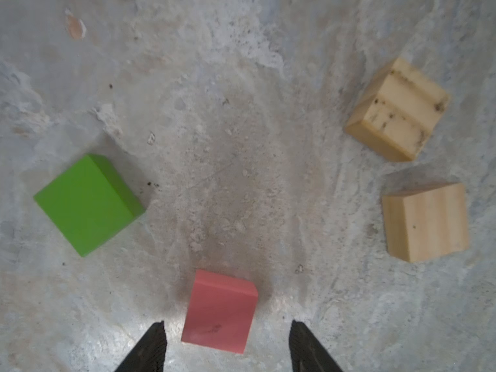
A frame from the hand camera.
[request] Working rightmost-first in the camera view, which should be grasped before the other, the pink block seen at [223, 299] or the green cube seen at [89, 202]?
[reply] the pink block
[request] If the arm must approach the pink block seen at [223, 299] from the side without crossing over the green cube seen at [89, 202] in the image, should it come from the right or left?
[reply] right
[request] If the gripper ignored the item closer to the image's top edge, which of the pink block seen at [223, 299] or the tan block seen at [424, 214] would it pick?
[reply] the pink block
